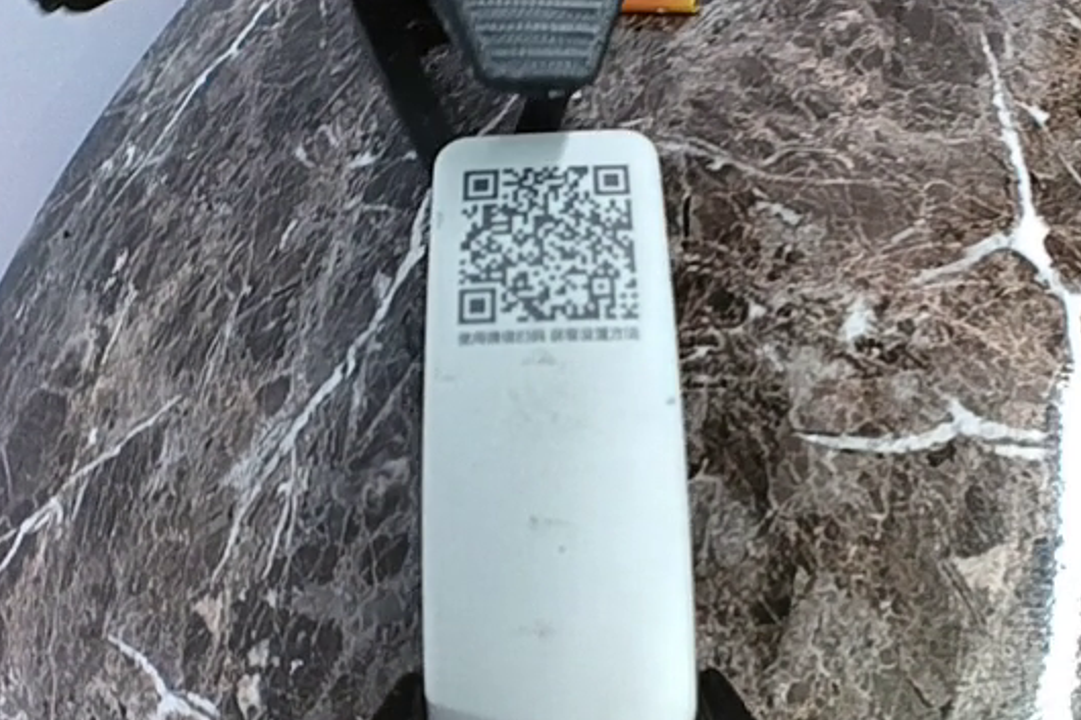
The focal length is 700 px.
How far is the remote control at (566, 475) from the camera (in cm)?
9.0
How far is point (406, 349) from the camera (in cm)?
24.1
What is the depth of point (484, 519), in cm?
8.7
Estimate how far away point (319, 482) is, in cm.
22.7
